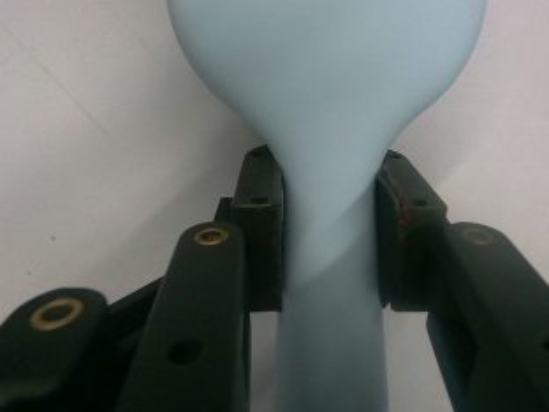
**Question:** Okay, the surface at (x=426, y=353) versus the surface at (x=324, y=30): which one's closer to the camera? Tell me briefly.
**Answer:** That would be the surface at (x=324, y=30).

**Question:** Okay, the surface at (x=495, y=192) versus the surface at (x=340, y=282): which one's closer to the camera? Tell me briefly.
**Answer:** That would be the surface at (x=340, y=282).

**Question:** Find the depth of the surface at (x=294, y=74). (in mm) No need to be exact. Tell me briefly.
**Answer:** I'd say 75 mm.

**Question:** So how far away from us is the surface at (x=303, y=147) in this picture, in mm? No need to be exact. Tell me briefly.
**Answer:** 82 mm, roughly.

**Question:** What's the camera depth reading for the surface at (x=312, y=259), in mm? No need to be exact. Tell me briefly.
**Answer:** Around 86 mm.

